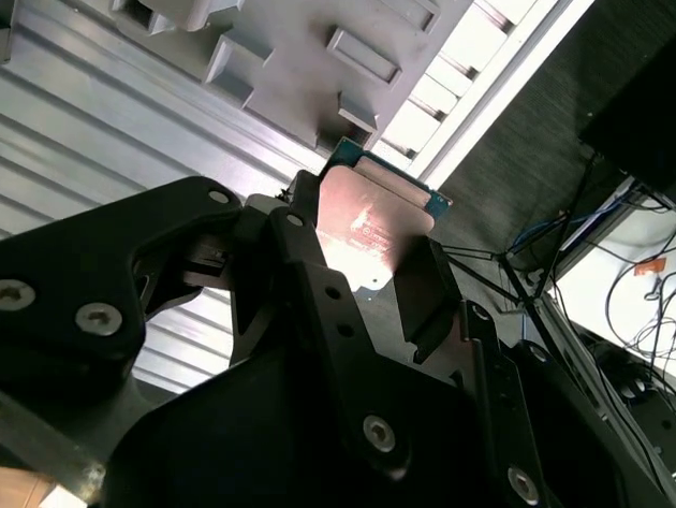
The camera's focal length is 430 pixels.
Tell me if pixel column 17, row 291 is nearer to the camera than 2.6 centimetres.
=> No.
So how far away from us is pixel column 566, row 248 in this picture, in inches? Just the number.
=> 45.8
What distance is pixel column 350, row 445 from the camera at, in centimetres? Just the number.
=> 5.9
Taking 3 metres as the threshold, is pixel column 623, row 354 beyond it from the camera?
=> No.
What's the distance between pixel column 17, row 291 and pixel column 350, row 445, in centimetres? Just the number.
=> 5.3
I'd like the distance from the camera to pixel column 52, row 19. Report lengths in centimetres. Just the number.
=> 31.4
